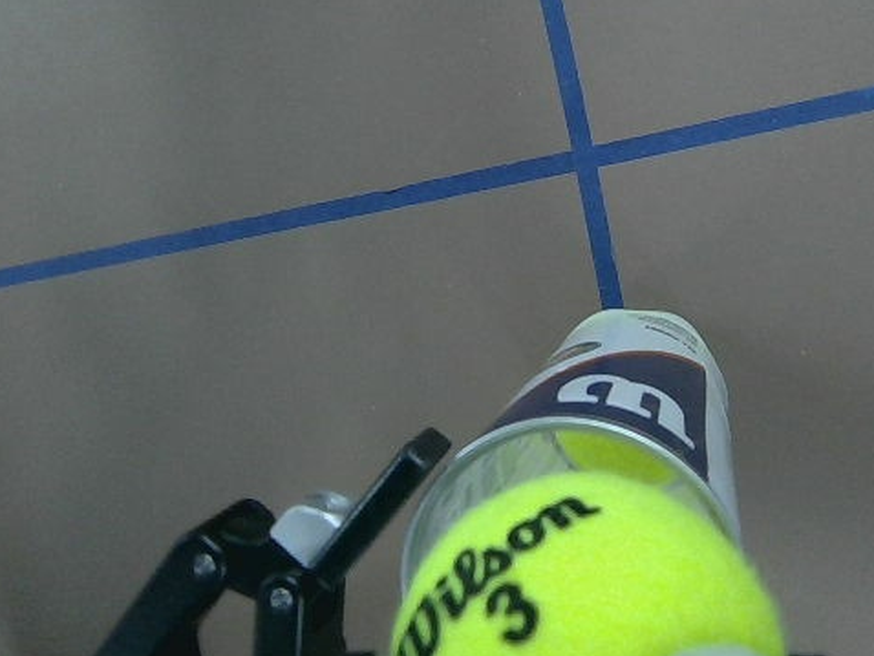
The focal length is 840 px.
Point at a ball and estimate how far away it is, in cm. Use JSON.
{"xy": [582, 565], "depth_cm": 11.8}
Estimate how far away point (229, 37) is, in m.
0.434
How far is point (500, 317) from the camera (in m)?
0.406
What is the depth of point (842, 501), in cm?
37.3
